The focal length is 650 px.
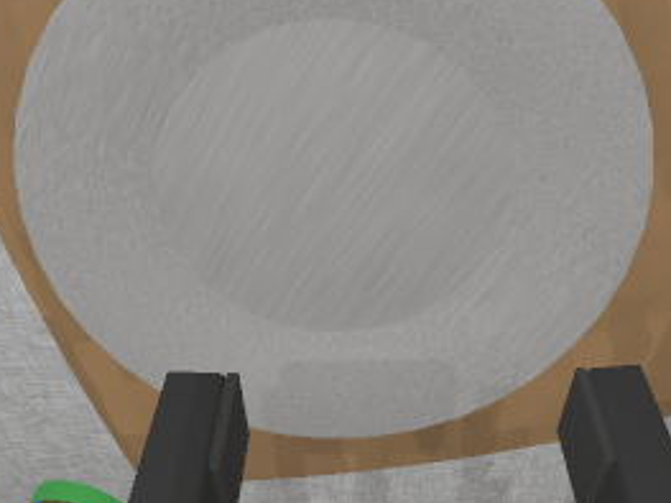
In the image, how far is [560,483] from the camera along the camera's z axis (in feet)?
1.103

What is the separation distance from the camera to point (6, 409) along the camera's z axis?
312 millimetres

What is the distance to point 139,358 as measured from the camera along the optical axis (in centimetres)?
25.3

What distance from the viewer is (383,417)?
270 mm

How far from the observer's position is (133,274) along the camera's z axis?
239 millimetres

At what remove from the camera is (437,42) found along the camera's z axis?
0.193 meters
